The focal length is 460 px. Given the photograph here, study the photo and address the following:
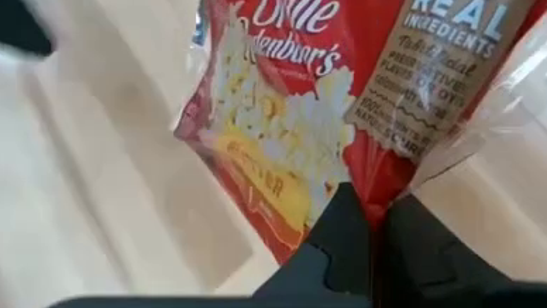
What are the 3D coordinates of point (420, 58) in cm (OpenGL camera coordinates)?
(3.2, 2.1, -9.6)

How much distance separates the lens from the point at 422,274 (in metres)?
0.064

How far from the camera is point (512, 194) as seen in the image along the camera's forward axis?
190 mm

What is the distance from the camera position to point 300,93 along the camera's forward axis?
0.121m

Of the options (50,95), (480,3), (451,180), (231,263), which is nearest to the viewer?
(480,3)

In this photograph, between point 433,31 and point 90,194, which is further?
point 90,194

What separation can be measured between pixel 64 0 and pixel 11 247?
8.32 inches

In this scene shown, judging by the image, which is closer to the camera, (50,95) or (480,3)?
(480,3)

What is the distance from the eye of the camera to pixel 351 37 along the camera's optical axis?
11.0cm

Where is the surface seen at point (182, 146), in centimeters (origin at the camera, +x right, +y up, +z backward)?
(-6.1, 0.6, -31.6)

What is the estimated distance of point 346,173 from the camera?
0.107 meters

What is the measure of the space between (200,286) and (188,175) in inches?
2.79

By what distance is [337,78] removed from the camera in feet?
0.369

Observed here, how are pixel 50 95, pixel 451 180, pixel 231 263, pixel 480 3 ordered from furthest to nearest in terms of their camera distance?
pixel 50 95
pixel 231 263
pixel 451 180
pixel 480 3

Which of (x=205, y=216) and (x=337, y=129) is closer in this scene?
(x=337, y=129)

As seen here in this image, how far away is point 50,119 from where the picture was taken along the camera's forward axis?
390 millimetres

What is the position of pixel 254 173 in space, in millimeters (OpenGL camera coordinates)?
(-5, -5, -134)

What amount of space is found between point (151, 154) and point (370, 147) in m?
0.251

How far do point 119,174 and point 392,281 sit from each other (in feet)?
0.981

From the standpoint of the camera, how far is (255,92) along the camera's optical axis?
0.134 metres

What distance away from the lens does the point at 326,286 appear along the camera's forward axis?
0.203ft

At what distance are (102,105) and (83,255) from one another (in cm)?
11.2

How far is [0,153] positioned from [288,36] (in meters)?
0.380
